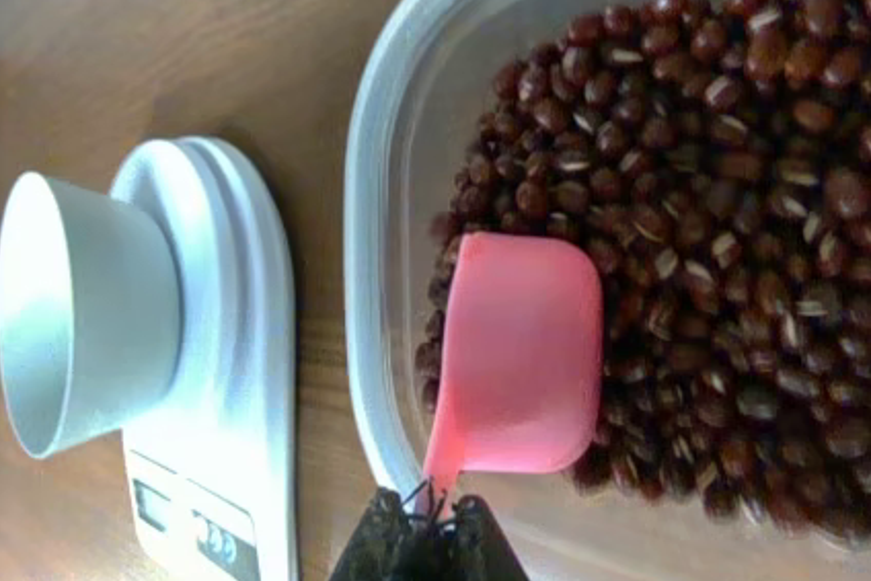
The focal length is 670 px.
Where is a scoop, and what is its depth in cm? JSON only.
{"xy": [522, 325], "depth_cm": 11.9}
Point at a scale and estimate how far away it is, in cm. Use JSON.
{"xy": [208, 446], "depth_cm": 29.9}
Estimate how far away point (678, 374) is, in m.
0.121
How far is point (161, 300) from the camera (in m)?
0.270
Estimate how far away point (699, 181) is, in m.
0.116
